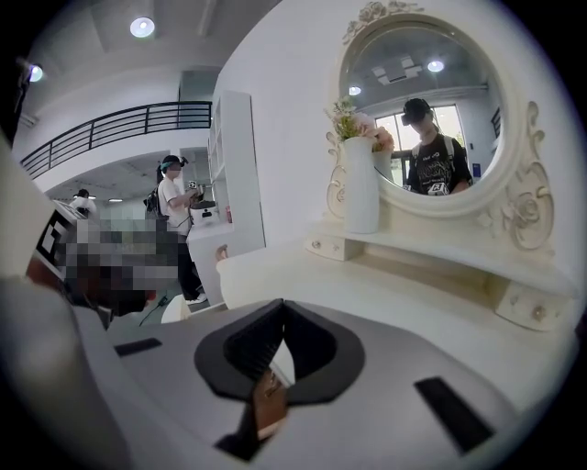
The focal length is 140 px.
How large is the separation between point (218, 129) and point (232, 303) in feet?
4.316

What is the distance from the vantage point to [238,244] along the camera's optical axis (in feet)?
3.494

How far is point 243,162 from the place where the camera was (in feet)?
3.176

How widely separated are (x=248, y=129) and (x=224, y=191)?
2.404 ft

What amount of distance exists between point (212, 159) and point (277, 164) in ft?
3.483

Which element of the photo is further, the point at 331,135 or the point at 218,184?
the point at 218,184

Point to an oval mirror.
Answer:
[431, 119]

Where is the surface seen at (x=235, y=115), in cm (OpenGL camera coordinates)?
(-40.3, 93.8, -84.1)

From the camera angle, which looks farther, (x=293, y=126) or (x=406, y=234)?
(x=293, y=126)

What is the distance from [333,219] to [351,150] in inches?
10.15

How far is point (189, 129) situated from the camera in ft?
7.294

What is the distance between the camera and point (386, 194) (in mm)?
320

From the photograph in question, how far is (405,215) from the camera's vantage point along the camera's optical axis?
296 millimetres

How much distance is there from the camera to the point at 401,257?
0.316 metres

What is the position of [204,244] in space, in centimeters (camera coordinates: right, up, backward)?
(-59.5, -6.6, -92.0)

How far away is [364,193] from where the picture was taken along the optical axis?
0.304m

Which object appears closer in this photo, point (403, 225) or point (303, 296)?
point (303, 296)

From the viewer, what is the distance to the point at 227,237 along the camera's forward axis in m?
1.003
